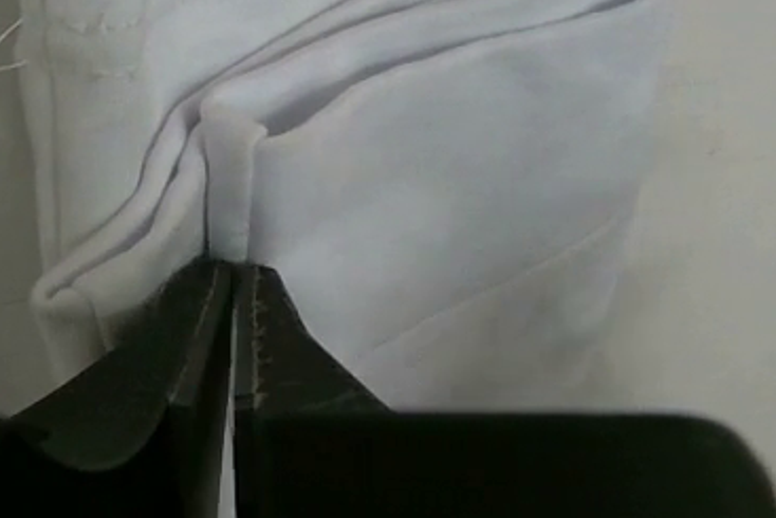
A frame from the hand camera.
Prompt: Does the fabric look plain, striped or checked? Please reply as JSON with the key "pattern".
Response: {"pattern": "plain"}

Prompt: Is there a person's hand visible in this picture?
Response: No, no hand is visible.

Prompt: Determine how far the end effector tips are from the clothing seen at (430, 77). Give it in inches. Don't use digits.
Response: two inches

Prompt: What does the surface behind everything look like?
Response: It is a plain, pale off-white or greyish surface.

